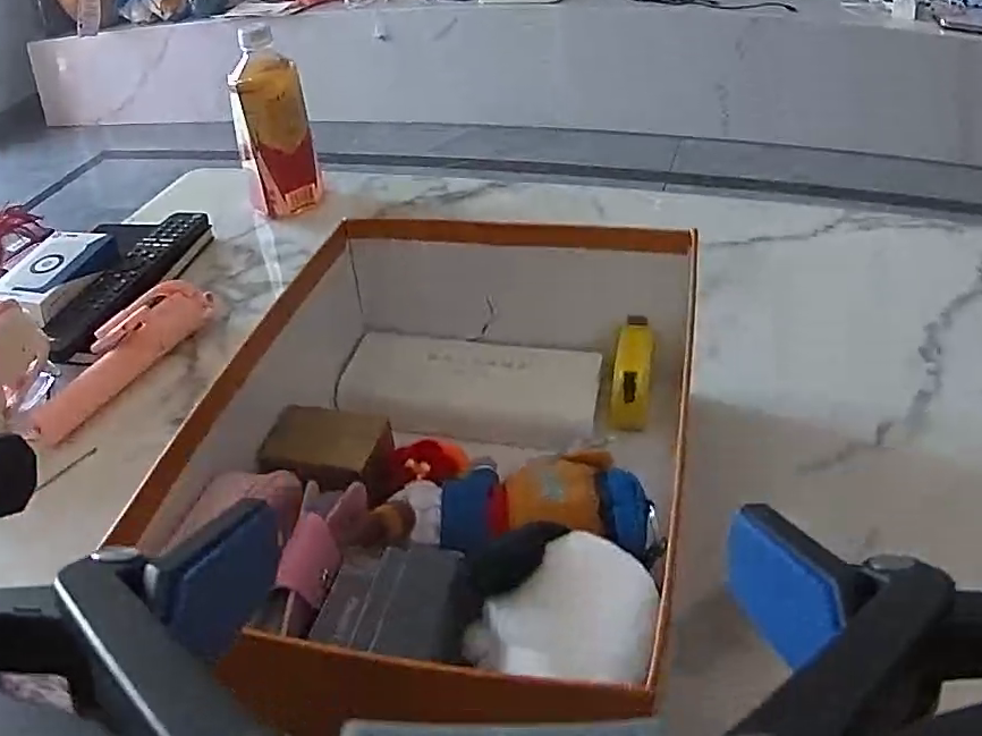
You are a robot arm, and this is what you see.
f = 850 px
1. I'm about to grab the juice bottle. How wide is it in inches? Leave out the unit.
2.7
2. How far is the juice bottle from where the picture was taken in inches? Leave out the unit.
28.7
